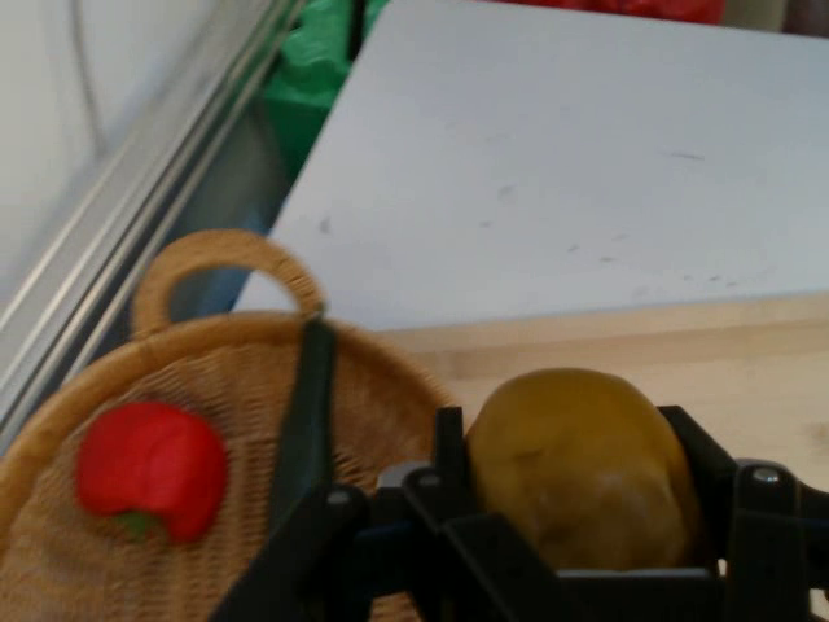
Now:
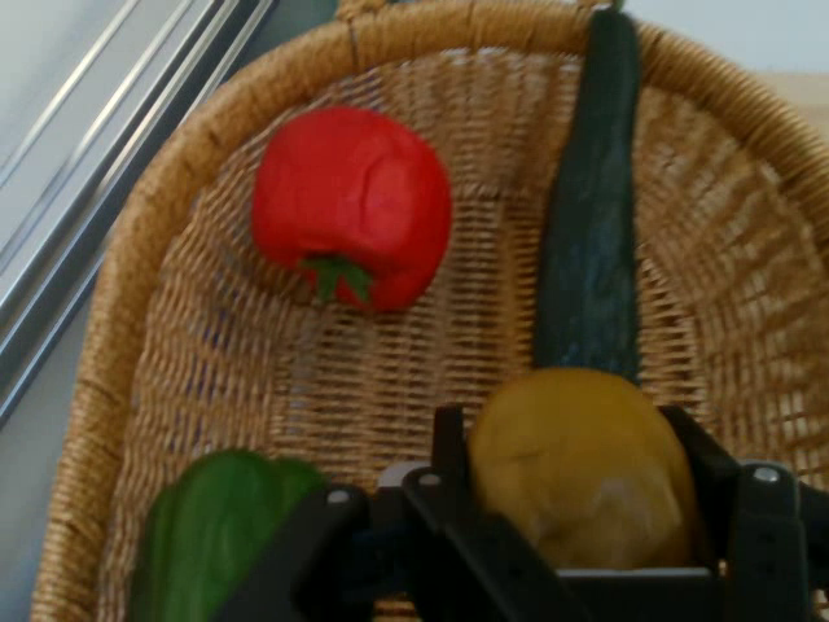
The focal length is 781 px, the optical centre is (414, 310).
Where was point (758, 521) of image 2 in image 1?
on the gripper
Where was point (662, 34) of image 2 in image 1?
[355, 328]
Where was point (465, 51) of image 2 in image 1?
[235, 344]
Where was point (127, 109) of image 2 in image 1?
[11, 393]
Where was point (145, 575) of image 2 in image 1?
out of view
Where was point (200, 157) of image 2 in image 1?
[37, 448]
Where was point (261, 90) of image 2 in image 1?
[82, 395]
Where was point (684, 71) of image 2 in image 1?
[373, 351]
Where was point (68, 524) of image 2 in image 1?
out of view
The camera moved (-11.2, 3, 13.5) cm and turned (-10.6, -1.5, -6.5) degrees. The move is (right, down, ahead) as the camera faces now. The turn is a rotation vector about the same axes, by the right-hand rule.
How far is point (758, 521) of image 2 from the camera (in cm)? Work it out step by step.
Same point in image 1: it moves with the camera, so can't triangulate
Estimated depth ≈ 11.4 cm
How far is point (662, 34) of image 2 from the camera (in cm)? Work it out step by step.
Same point in image 1: (355, 328)
Lens distortion: small
Corrected for the turn = (355, 328) rotated by (10.6, 1.5, 6.5) degrees = (381, 177)
Shift in x = 381 − 662 = -281 px
Pixels from centre = 381 − 414 = -33 px
Depth = (focal length × move right − pixels from centre × move ahead) / shift = (781 × (-11.2) − (-33) × 13.5) / (-281) = (-8747.2 − (-445.5)) / (-281) = -8301.7 / (-281) = 29.5 cm
